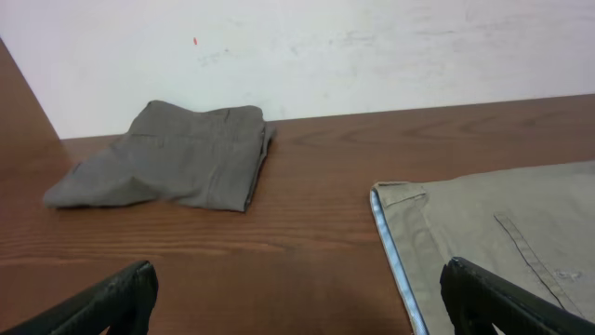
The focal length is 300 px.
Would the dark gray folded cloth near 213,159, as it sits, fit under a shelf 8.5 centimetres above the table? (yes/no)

yes

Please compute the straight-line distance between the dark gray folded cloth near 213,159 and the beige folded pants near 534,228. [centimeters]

38.7

